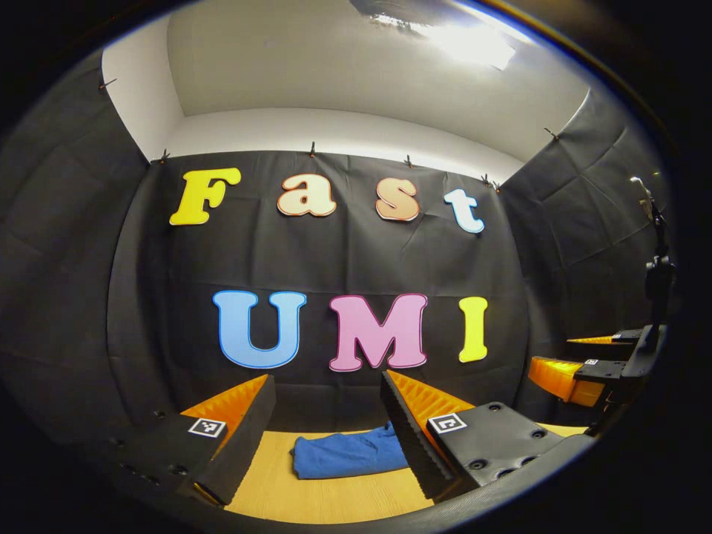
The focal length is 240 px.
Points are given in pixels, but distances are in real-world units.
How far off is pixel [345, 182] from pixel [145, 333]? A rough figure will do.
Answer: 107 centimetres
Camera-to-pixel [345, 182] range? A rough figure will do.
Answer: 94 centimetres
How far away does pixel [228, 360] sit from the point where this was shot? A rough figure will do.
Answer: 67 centimetres
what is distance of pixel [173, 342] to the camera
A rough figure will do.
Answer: 63 centimetres
